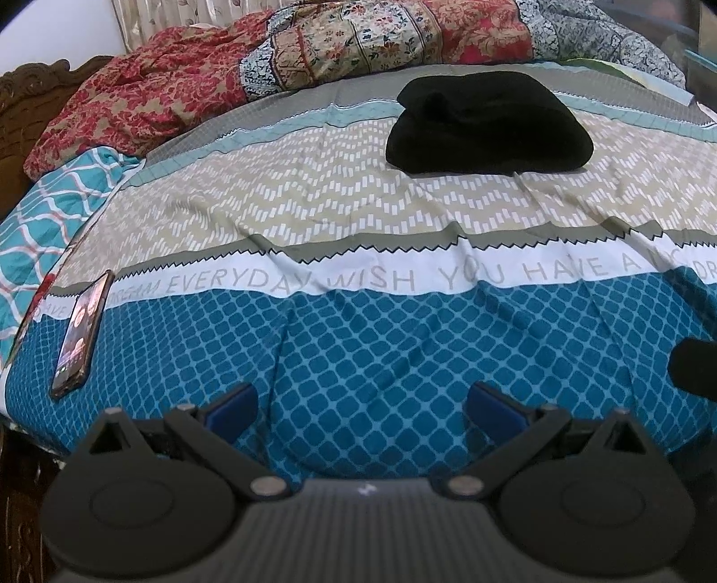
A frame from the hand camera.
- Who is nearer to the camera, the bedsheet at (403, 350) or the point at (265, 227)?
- The bedsheet at (403, 350) is closer to the camera.
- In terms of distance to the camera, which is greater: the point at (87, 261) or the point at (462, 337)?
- It would be the point at (87, 261).
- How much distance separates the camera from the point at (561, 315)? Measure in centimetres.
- Approximately 17.5 centimetres.
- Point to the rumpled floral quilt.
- (314, 54)
